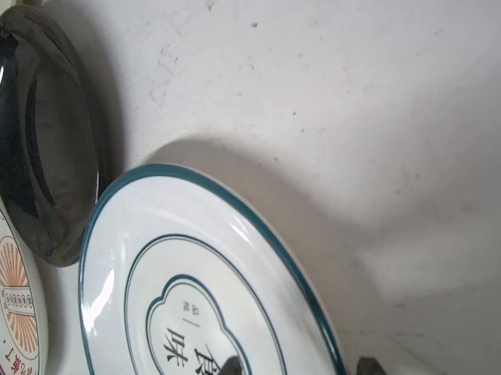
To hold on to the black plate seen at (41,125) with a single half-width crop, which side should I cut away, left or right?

Right.

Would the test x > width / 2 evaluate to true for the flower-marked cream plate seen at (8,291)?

No.

